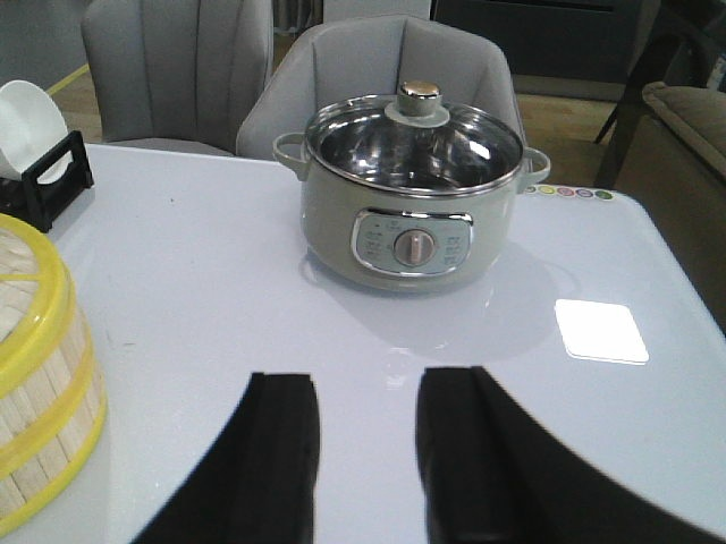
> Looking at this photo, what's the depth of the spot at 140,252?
0.65 m.
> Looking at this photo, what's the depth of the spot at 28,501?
0.39 m.
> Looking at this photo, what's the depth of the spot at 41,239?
0.42 m.
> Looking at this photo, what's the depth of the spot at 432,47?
0.92 m.
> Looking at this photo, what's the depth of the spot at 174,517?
0.07 m.
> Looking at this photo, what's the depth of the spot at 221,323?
0.57 m.
